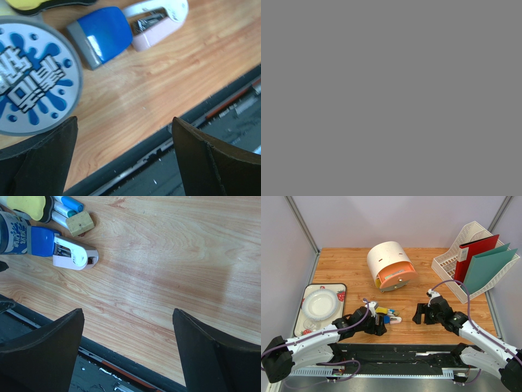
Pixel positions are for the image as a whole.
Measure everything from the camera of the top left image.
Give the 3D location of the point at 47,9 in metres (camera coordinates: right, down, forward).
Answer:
(-0.071, -0.076, 0.150)

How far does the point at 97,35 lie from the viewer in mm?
150

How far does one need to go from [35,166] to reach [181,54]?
198 millimetres

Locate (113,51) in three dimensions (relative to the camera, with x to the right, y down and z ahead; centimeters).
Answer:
(-1.6, -4.2, 16.0)

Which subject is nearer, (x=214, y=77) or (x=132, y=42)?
(x=132, y=42)

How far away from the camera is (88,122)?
0.186 metres

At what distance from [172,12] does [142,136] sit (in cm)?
14.1

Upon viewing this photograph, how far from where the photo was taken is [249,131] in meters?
0.311

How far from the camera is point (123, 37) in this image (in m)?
0.162

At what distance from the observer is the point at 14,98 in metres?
0.090

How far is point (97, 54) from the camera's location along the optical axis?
15.4 centimetres

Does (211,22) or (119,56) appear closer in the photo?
(119,56)

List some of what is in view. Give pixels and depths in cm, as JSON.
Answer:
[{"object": "tin", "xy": [15, 77], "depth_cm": 8.9}]

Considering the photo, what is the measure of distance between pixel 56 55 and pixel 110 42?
0.071m

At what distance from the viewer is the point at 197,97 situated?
0.248 m

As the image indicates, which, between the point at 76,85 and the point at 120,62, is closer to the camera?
the point at 76,85

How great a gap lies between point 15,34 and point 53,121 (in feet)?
0.162

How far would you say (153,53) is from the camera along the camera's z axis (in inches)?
8.03
